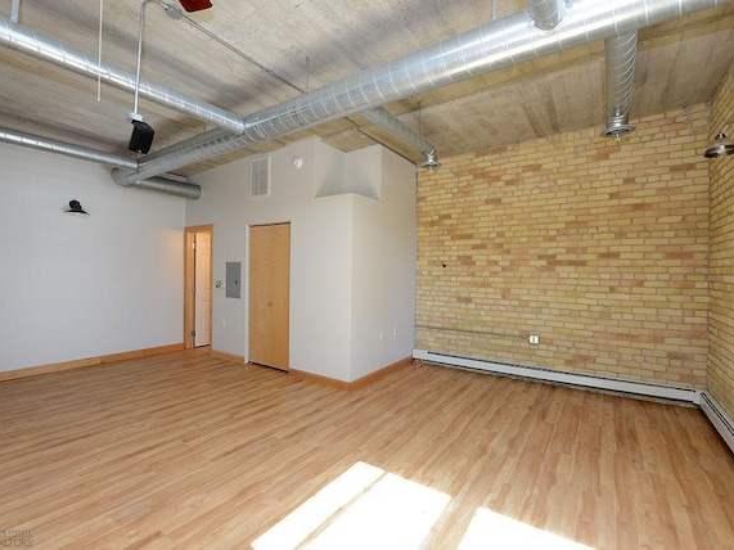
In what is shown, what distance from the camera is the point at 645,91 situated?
349 centimetres

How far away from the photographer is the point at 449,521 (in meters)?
2.07

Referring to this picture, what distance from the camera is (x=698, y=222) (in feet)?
12.4

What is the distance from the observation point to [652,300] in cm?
402

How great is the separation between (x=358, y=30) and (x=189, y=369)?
5.09 meters

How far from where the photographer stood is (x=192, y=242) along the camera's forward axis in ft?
21.9

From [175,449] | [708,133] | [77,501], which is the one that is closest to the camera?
[77,501]

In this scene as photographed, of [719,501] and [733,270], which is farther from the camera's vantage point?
[733,270]

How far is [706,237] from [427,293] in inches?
138

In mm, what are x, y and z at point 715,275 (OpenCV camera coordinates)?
(3685, 6, 3501)

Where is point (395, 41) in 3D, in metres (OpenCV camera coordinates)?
(0.23, -1.92, 2.72)

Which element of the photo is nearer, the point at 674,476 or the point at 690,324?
the point at 674,476

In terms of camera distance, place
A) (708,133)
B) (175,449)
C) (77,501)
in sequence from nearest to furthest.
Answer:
(77,501)
(175,449)
(708,133)

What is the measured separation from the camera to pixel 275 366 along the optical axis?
203 inches

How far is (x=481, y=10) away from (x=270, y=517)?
12.3 ft

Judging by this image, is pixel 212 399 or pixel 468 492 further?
pixel 212 399

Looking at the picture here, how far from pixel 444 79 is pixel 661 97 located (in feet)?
9.47

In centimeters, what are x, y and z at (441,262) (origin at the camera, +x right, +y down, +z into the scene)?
(125, -21, 558)

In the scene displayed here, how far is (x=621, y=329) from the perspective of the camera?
4186mm

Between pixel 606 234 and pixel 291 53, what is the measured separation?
13.9 ft

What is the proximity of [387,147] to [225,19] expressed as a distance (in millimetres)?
2881

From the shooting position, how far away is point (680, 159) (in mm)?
3851

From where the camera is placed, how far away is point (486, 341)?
5126mm
